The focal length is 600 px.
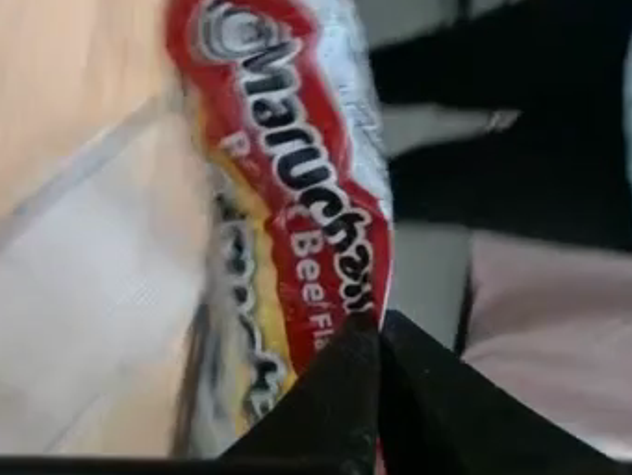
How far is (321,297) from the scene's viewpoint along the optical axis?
0.111 metres

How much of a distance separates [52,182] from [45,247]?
3.3 cm

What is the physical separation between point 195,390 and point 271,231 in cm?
29.8

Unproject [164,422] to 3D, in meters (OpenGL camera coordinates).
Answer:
(-0.094, -0.114, -0.371)

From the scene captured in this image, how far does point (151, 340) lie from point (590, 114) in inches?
18.35

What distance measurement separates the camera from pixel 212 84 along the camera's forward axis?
0.367 ft

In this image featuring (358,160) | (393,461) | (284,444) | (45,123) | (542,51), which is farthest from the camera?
(542,51)

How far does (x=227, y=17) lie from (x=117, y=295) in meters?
0.257

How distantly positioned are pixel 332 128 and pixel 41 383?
26.9cm

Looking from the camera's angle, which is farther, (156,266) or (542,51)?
(542,51)

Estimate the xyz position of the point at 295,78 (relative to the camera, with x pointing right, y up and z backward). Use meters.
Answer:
(-0.004, 0.029, -0.108)

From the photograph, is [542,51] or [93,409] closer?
[93,409]

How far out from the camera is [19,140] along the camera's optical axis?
0.288m

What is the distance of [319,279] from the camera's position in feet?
0.363

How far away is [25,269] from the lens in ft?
0.979

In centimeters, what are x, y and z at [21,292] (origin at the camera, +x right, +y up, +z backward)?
(-14.8, -2.7, -29.9)

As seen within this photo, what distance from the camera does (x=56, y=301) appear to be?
312 millimetres

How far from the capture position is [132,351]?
34.9cm

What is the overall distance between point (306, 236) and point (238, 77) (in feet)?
0.105

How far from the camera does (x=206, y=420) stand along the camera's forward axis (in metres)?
0.372

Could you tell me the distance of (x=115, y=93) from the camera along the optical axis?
1.046ft

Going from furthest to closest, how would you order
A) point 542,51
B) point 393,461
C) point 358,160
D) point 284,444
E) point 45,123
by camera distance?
1. point 542,51
2. point 45,123
3. point 358,160
4. point 393,461
5. point 284,444
